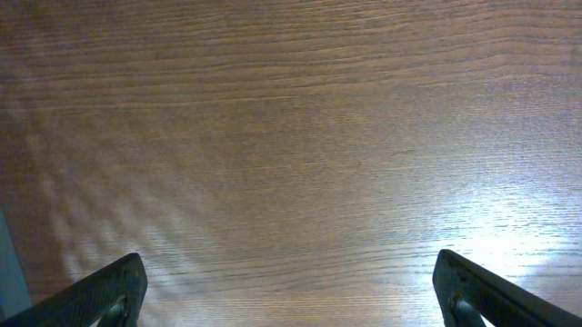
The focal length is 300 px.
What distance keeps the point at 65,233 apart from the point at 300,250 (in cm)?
21.1

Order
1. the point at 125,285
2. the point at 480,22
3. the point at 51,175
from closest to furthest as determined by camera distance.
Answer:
the point at 125,285
the point at 480,22
the point at 51,175

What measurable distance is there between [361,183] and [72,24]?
0.247m

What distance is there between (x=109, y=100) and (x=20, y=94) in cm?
7.2

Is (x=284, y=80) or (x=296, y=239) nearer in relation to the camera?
(x=284, y=80)

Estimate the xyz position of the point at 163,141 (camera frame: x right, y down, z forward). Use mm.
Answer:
(-102, -18, 234)

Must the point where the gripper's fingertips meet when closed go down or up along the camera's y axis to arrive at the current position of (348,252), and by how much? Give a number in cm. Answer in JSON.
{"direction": "down", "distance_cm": 4.2}

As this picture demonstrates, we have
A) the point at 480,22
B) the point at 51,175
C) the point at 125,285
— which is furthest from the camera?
the point at 51,175

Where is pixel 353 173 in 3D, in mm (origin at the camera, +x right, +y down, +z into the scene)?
(48, 8, 233)

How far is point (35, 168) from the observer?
24.7 centimetres

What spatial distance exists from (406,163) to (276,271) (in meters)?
0.143

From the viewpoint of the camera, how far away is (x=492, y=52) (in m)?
0.205

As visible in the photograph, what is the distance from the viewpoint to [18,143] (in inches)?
9.51

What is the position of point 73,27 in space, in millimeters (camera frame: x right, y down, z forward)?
(-161, -101, 215)

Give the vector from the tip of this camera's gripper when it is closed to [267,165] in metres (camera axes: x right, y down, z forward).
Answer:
(-0.018, -0.032, 0.140)

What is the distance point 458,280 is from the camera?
0.269ft

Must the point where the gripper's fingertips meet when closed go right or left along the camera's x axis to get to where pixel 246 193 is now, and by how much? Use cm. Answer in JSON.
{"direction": "left", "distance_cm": 3.6}

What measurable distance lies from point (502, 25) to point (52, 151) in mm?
355

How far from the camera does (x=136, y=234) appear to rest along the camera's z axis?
25.8 centimetres

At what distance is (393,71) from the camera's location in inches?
8.34

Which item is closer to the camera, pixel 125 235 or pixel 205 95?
pixel 205 95

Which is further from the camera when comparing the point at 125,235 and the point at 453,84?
the point at 125,235

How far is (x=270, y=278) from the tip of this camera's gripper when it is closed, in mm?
182

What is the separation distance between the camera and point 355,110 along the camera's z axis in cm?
22.0

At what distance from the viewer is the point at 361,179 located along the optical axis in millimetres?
234

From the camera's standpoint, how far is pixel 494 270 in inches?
9.80

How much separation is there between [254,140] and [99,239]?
16.9 centimetres
